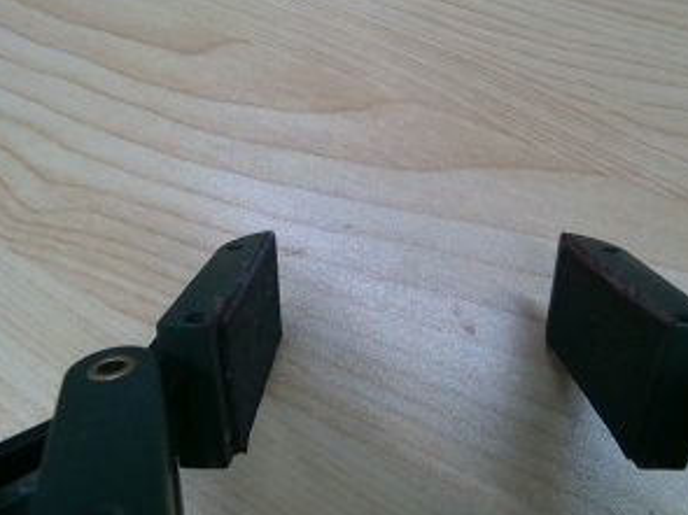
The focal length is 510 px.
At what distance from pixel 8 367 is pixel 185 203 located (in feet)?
0.169

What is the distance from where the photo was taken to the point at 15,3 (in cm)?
16.7

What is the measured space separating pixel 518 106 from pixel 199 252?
9.5 centimetres

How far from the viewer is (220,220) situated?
0.414 ft

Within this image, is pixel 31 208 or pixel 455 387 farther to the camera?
pixel 31 208

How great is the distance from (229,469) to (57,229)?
0.239ft

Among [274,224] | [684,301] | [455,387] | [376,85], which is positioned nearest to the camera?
[684,301]

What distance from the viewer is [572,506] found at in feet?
0.305

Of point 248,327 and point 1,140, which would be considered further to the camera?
point 1,140

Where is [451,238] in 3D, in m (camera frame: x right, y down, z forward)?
(0.026, -0.004, 0.121)

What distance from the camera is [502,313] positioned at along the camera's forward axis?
0.112 meters

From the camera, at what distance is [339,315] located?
11.3 cm

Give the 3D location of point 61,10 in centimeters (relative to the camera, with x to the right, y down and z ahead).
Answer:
(-8.9, -7.9, 16.5)

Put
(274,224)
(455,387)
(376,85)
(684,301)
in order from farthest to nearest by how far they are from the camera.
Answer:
(376,85)
(274,224)
(455,387)
(684,301)

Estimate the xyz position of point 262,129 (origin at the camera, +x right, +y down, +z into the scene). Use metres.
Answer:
(-0.022, -0.035, 0.139)

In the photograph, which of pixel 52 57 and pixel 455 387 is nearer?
pixel 455 387

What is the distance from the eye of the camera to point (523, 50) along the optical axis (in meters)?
0.150

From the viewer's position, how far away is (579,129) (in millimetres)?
135

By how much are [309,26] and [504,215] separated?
8.7 centimetres

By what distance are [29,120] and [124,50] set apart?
0.112ft

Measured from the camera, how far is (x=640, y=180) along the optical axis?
0.127 meters

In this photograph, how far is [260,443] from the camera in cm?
10.1

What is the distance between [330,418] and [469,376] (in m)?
0.030
